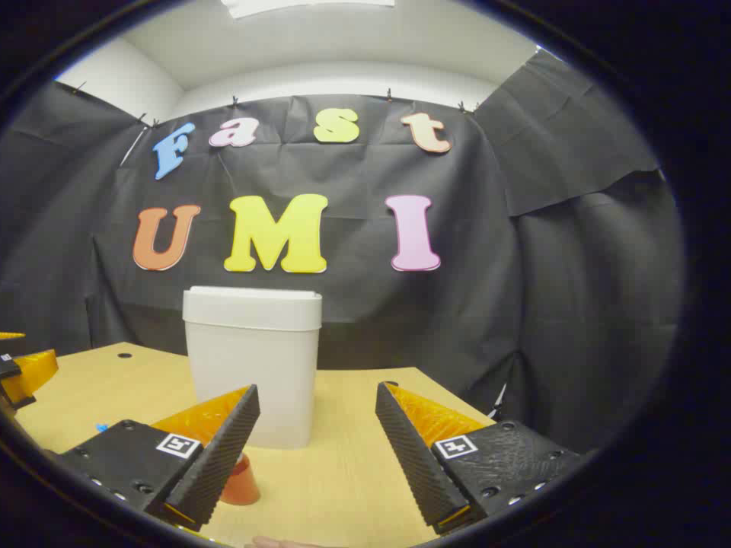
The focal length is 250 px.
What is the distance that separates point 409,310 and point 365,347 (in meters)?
0.197

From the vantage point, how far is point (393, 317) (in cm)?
77.4

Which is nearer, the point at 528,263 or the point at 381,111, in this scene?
the point at 528,263

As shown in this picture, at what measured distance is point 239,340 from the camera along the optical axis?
271 mm

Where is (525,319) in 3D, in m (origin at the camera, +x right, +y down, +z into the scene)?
(0.622, 0.182, 0.766)

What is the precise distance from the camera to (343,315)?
0.753 m

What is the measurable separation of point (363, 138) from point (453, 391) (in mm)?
1176

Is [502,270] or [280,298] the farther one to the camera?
[502,270]

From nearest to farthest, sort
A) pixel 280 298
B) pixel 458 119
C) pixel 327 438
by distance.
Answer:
pixel 280 298 < pixel 327 438 < pixel 458 119

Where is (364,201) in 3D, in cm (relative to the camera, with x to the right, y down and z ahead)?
(0.3, -29.0, 82.6)

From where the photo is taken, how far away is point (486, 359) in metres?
0.782

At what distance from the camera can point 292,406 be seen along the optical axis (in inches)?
11.25

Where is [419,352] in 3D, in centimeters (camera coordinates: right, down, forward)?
(19.4, 30.2, 78.6)

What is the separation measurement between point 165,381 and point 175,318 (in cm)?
31.6

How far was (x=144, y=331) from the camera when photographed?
0.610 meters

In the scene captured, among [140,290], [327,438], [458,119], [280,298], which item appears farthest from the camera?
[458,119]

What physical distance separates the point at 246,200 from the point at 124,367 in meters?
0.782

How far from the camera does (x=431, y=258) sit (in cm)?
78.5

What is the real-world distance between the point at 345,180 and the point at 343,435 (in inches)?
34.51

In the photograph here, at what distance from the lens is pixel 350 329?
0.753 m

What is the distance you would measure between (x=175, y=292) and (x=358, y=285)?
25.50 inches

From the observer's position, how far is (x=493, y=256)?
81.5 cm

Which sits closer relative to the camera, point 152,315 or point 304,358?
point 304,358
